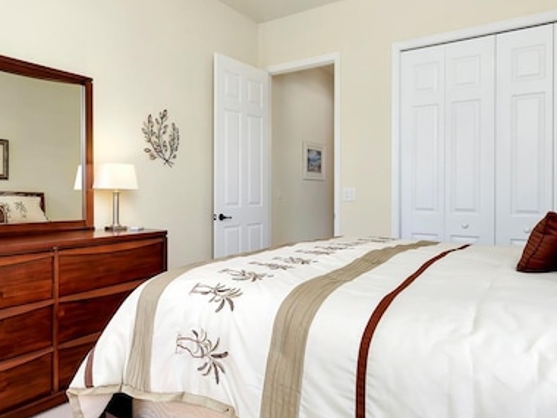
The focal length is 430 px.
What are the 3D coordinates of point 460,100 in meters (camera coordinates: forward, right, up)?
(3.45, 1.45, 0.86)

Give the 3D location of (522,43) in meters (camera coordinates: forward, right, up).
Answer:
(3.21, 1.79, 1.22)

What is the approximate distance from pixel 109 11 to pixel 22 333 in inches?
87.0

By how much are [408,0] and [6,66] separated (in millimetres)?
3050

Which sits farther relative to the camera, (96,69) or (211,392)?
(96,69)

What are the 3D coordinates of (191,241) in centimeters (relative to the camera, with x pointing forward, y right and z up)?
(364, -75, -27)

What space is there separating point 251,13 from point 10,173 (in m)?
2.77

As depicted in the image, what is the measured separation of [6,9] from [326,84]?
13.3 ft

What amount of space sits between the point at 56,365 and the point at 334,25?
349cm

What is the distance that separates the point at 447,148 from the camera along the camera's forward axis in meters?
3.51

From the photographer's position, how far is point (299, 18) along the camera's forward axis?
13.6 ft

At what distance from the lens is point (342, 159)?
12.9ft

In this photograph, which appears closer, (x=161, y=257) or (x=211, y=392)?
(x=211, y=392)

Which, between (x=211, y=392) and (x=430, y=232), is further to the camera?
(x=430, y=232)

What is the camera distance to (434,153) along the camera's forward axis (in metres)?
3.56

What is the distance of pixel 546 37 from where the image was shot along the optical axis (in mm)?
3133

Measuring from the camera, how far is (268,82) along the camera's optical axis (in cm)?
433

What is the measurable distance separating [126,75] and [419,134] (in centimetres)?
237

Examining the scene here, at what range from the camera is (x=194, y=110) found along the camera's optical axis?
367 centimetres

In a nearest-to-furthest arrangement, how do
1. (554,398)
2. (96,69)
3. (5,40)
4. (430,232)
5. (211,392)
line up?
(554,398) → (211,392) → (5,40) → (96,69) → (430,232)

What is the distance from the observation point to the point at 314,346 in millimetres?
1061

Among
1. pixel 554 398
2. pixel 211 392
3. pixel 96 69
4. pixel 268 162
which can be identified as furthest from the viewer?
pixel 268 162

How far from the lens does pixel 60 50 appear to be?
2.67 m
